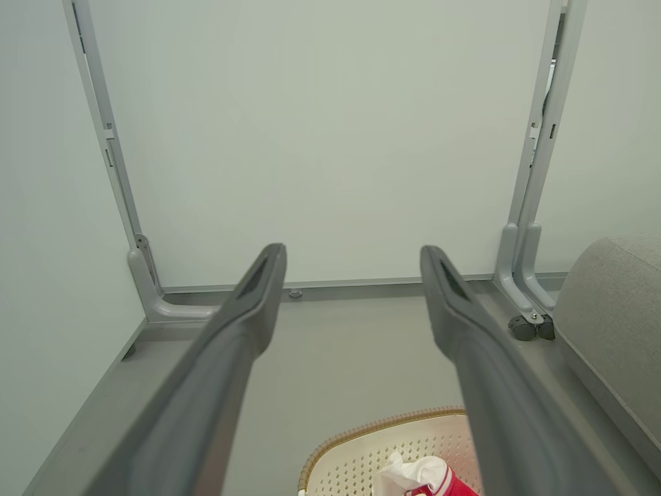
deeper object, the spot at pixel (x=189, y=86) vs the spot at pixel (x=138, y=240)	the spot at pixel (x=138, y=240)
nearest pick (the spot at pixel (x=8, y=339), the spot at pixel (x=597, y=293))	the spot at pixel (x=8, y=339)
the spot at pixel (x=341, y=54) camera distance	693 millimetres
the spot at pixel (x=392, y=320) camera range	902 millimetres
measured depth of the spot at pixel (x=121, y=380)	752 millimetres
